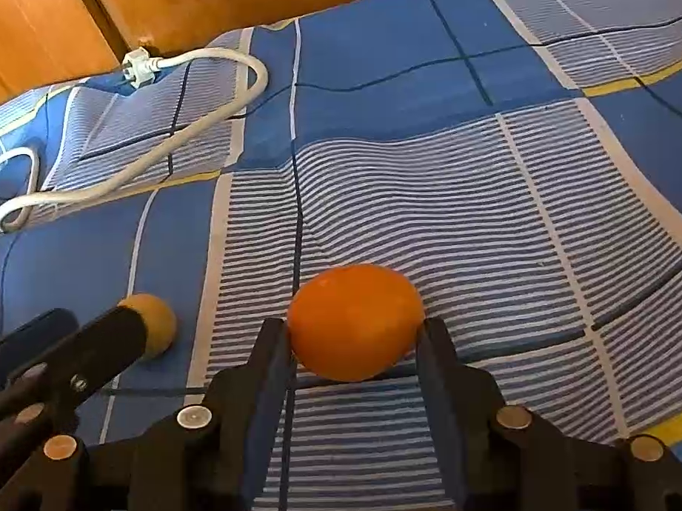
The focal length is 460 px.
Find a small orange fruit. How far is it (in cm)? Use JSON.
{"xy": [355, 318], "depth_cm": 11.5}
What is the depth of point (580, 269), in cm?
13.4
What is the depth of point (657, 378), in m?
0.102
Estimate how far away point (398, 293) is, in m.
0.121
